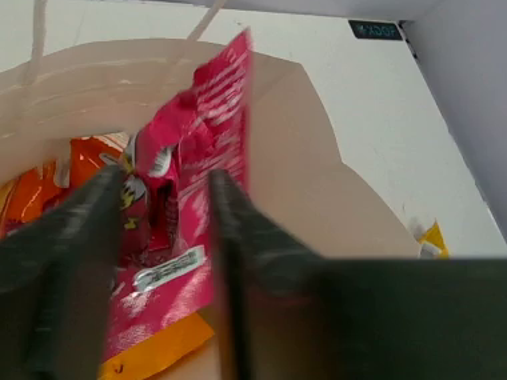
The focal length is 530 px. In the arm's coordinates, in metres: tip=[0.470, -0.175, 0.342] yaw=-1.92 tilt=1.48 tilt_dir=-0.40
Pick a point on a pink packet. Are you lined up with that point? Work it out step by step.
Pink packet: pixel (212, 116)
Going straight down, the gripper lands at: (152, 190)
Gap right in the image: about 0.010 m
Gap up in the image: about 0.017 m
Image right, in the arm's axes = (cos(yaw), sin(yaw)) = (cos(-1.92), sin(-1.92)) = (-0.342, -0.940)
Image up, in the arm's axes = (-sin(yaw), cos(yaw)) = (0.940, -0.342)
Move = gap right * image right + gap up * image up = 0.010 * (-0.342, -0.940) + 0.017 * (0.940, -0.342) = (0.013, -0.015) m
New position = tip + move = (0.470, -0.175) + (0.013, -0.015) = (0.483, -0.190) m
Distance to move = sqrt(0.013^2 + (-0.015)^2) = 0.01985 m
Lined up (within 0.02 m)? 0.01985 < 0.02, so yes
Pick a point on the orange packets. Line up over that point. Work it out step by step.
Orange packets: pixel (52, 190)
Going straight down, the gripper lands at: (152, 190)
Gap right in the image: about -0.004 m
Gap up in the image: about 0.057 m
Image right, in the arm's axes = (cos(yaw), sin(yaw)) = (cos(-1.92), sin(-1.92)) = (-0.342, -0.940)
Image up, in the arm's axes = (-sin(yaw), cos(yaw)) = (0.940, -0.342)
Move = gap right * image right + gap up * image up = -0.004 * (-0.342, -0.940) + 0.057 * (0.940, -0.342) = (0.055, -0.016) m
New position = tip + move = (0.470, -0.175) + (0.055, -0.016) = (0.525, -0.191) m
Distance to move = sqrt(0.055^2 + (-0.016)^2) = 0.057 m
Already lined up (within 0.02 m)? 0.057 >= 0.02, so no
